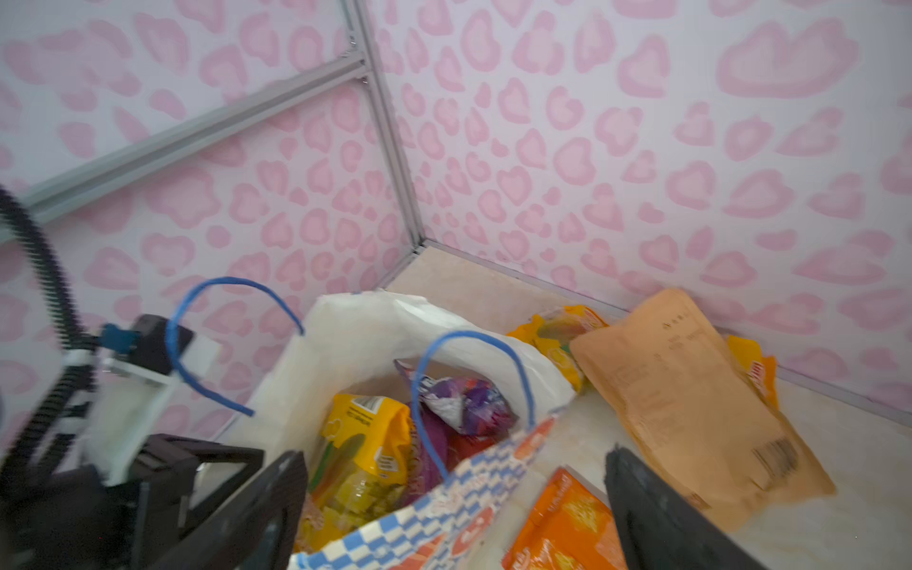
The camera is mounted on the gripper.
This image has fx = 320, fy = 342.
Q1. Which is the closer of the orange packet @ 568,535 and the purple packet @ 457,393 to the gripper's fingertips?
A1. the purple packet

Q2. Which lateral direction in the image, right or left, should the paper bag @ 726,450 be shifted to align with the gripper?
A2. left

